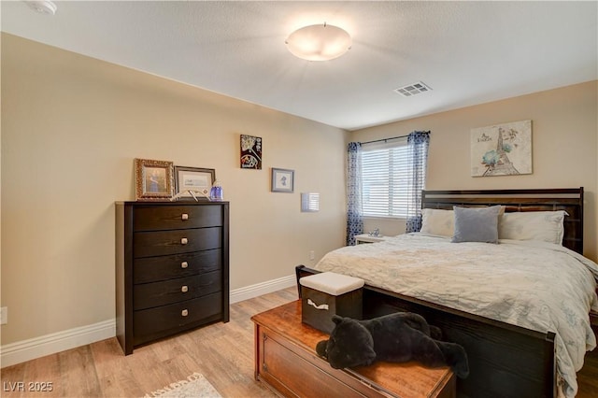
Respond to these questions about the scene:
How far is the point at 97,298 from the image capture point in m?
2.43

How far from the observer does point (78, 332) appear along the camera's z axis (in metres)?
2.32

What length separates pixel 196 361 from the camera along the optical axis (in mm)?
2129

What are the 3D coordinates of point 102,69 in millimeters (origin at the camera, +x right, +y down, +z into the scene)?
(-1726, -1135, 2439)

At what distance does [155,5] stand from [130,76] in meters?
1.09

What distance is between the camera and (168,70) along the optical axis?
2.62 metres

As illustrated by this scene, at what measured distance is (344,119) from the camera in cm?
418

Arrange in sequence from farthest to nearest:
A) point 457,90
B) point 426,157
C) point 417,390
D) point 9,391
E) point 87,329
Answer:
point 426,157, point 457,90, point 87,329, point 9,391, point 417,390

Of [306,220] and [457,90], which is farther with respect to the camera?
[306,220]

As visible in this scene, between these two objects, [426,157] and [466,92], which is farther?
[426,157]

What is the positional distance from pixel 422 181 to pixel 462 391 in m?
2.90

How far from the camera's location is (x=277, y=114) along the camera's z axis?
149 inches

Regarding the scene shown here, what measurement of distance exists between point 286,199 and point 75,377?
2725 mm

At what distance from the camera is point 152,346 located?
92.0 inches

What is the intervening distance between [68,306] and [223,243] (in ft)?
4.35

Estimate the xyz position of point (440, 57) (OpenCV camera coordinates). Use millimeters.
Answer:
(1191, -1191, 2340)

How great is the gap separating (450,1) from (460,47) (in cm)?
60

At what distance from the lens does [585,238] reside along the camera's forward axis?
2832 millimetres

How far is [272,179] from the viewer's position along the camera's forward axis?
373cm

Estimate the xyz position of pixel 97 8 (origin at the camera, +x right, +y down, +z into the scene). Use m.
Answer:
(-1.28, -1.21, 1.77)

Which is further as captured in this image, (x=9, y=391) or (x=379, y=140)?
(x=379, y=140)

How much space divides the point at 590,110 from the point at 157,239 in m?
4.36

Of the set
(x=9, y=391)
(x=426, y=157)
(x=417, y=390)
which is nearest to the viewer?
(x=417, y=390)
